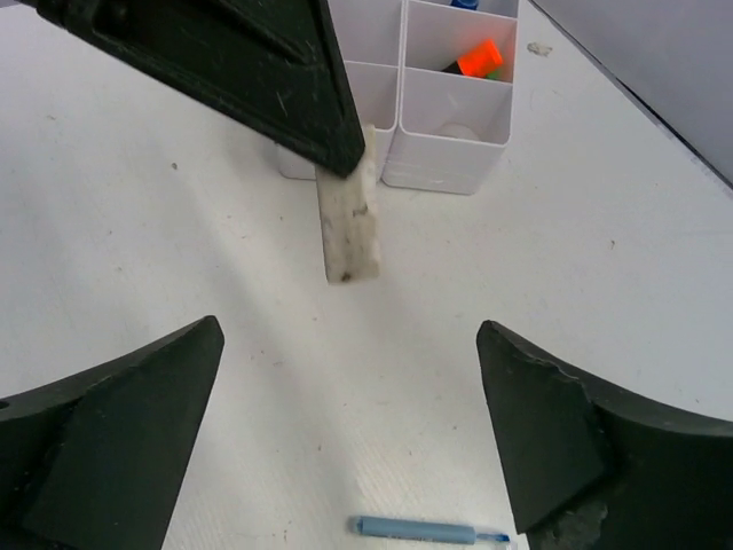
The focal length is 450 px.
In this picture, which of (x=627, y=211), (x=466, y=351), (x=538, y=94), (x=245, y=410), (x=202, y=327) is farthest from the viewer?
(x=538, y=94)

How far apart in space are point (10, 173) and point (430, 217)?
353mm

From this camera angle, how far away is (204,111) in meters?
0.42

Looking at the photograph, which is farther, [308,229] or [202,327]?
[308,229]

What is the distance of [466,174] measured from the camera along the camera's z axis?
39.3cm

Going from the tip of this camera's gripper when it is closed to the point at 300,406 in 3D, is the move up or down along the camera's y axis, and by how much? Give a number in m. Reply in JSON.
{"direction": "down", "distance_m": 0.072}

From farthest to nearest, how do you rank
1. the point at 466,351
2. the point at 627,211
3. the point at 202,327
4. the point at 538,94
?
the point at 538,94
the point at 627,211
the point at 466,351
the point at 202,327

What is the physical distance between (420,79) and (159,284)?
10.25 inches

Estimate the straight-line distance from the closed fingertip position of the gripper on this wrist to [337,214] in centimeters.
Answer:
4.1

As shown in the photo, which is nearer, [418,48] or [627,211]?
[418,48]

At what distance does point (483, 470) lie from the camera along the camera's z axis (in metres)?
0.32

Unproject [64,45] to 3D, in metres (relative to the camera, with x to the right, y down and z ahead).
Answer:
(-0.293, -0.230, 0.431)

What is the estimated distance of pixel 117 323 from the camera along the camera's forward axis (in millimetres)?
326

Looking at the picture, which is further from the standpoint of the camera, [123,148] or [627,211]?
[627,211]

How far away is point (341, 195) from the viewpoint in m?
0.15

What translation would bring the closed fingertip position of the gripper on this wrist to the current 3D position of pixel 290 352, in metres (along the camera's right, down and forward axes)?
(-0.051, 0.036, 0.186)

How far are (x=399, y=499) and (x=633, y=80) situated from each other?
1.826 ft

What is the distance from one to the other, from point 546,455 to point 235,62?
12.3 centimetres

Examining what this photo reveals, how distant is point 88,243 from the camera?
34.9cm

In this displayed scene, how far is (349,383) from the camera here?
13.06 inches

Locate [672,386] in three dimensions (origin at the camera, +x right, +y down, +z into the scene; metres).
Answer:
(0.254, 0.087, 0.369)

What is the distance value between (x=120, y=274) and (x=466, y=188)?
0.985 feet

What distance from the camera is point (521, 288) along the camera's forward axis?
38.8cm

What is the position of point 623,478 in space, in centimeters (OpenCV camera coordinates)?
(3.8, 2.9, 6.6)

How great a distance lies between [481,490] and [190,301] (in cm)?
25.3

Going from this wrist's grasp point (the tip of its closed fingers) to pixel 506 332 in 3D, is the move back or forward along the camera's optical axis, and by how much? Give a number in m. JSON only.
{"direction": "back", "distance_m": 0.019}

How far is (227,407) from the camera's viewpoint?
1.025 feet
